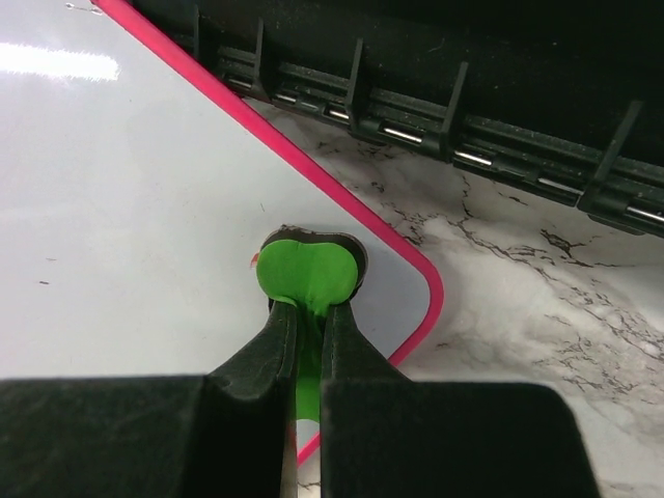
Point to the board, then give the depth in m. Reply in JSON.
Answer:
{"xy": [135, 208], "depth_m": 0.141}

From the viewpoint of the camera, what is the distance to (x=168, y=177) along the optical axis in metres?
0.14

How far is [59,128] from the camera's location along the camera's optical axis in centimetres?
12.9

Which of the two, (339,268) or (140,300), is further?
(140,300)

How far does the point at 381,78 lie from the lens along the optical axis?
97mm

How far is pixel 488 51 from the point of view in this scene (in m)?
0.08

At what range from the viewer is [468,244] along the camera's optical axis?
193 mm

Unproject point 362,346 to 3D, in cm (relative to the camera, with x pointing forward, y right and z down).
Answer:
(9.3, 0.6, 2.2)

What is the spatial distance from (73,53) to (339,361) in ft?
0.40

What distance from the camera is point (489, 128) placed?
0.305 ft

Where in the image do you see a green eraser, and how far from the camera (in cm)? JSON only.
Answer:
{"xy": [310, 272], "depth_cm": 12.6}

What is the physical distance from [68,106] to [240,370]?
0.11 meters

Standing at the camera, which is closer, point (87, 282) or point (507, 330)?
point (87, 282)

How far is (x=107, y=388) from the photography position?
1.30 inches

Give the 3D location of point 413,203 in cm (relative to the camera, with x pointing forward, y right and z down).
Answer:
(20.7, 4.0, -2.4)

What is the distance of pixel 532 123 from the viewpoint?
87 millimetres

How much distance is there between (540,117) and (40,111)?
0.468 feet

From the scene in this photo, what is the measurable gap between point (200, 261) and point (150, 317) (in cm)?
3.1

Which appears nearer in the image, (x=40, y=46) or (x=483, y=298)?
(x=40, y=46)
